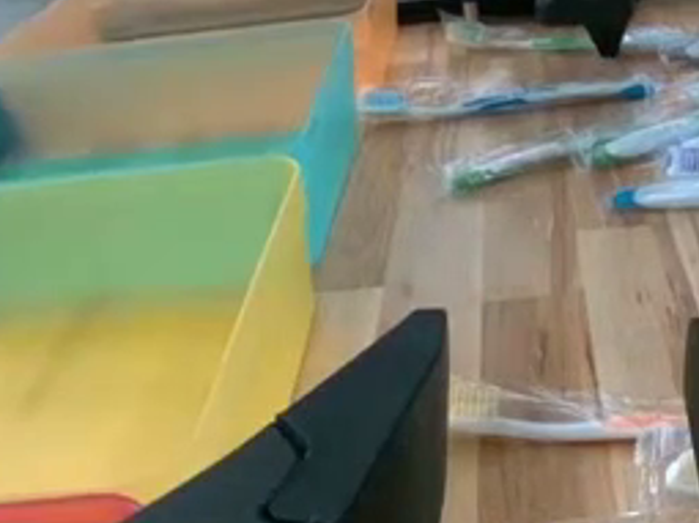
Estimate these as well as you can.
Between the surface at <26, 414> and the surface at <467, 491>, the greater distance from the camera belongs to the surface at <26, 414>.
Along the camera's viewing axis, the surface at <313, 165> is 45.0 cm out.
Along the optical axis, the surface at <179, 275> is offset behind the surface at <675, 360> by 9.4 cm.
